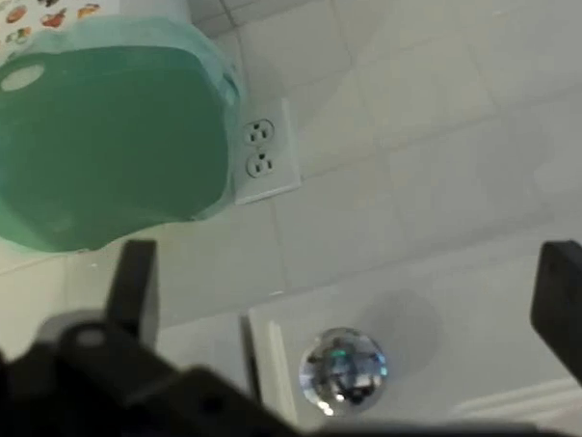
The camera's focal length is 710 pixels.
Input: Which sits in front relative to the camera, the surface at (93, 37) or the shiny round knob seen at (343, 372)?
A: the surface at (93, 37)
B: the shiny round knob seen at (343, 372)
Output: B
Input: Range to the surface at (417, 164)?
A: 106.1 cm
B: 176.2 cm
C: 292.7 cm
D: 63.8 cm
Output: D
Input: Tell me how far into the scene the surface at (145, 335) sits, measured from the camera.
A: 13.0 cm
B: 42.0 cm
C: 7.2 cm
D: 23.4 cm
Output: A
